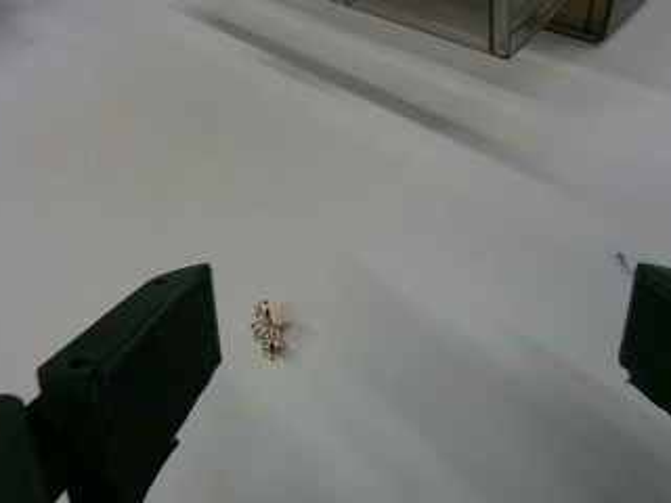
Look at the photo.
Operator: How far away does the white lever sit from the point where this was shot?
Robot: The camera can't see the white lever from here.
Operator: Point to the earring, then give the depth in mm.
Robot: (269, 327), 151 millimeters
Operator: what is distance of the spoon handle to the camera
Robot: I'd need a view that shows the spoon handle, and this one doesn't.
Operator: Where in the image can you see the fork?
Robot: I can't spot any fork.
